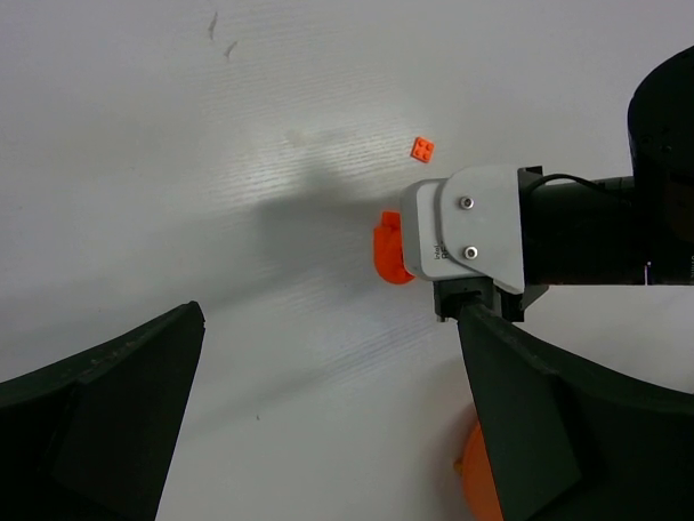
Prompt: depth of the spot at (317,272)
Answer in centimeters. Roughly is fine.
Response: It's about 34 centimeters away.

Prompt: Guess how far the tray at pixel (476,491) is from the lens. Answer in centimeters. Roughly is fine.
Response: 37 centimeters from the camera.

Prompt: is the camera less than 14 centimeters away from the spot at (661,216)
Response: nope

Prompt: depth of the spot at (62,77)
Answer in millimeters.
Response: Somewhere near 262 millimeters.

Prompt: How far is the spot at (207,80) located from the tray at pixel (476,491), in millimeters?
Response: The distance is about 382 millimeters.

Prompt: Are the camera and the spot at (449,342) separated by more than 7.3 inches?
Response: yep

